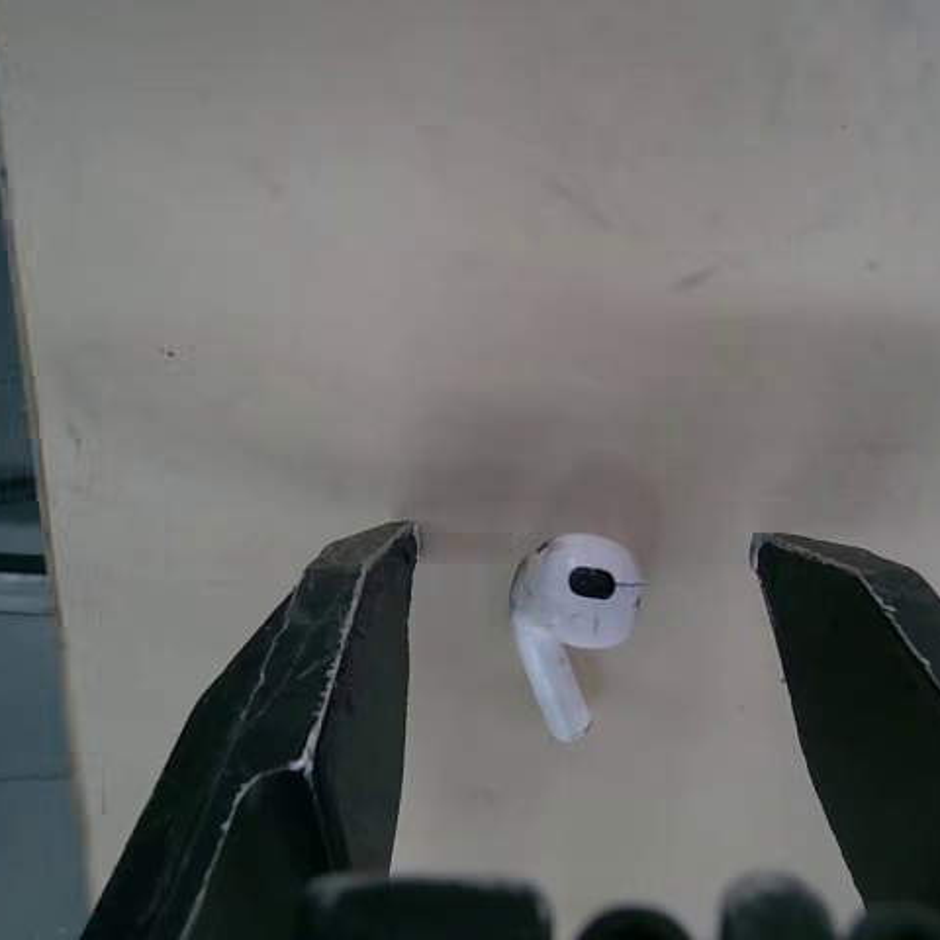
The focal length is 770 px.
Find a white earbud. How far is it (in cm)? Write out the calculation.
Location: (576, 586)
Opposite edges: (534, 690), (601, 538)
Apparent size = √((601 - 534)² + (690 - 538)²) = 166 px
True size ≈ 2.4 cm
Distance = focal length · true size / apparent size = 770 · 2.4 / 166 = 11.1 cm
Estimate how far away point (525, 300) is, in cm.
9.8
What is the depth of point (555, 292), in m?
0.098
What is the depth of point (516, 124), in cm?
9.3
